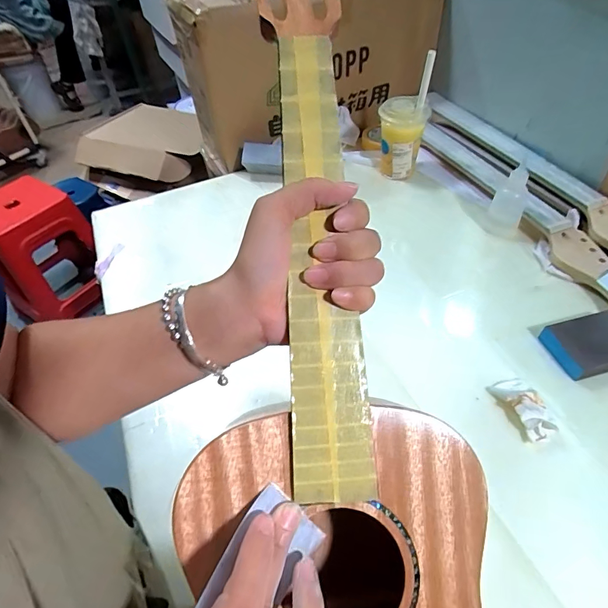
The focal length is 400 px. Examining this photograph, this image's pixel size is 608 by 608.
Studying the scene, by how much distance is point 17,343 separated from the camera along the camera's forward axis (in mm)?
265

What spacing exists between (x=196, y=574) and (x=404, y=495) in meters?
0.118

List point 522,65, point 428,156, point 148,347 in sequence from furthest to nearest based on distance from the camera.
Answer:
point 522,65 → point 428,156 → point 148,347

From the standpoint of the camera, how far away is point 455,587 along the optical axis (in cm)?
21.8

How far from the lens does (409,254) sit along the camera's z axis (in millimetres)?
693

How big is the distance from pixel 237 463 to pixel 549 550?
14.02 inches

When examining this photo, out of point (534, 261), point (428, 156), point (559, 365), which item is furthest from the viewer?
point (428, 156)

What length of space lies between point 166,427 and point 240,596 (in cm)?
34.1

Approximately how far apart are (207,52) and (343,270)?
2.147 ft

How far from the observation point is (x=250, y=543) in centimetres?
18.9

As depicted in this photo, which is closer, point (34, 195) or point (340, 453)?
point (340, 453)

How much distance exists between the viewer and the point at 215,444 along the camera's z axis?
22.2cm

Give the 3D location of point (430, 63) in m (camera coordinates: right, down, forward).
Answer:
(0.204, -0.388, 0.645)

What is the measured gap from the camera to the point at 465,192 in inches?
28.75

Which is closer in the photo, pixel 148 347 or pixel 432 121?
pixel 148 347

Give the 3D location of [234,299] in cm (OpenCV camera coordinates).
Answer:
(-4.0, -0.2, 22.7)

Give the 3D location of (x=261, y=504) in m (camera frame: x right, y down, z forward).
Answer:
(-0.023, 0.108, 0.215)

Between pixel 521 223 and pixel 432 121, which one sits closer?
pixel 521 223

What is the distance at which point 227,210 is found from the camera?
0.754 meters

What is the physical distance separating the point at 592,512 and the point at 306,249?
0.398 meters

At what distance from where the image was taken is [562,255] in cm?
60.2

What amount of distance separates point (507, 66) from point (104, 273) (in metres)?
1.020

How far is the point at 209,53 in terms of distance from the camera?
69.0 cm
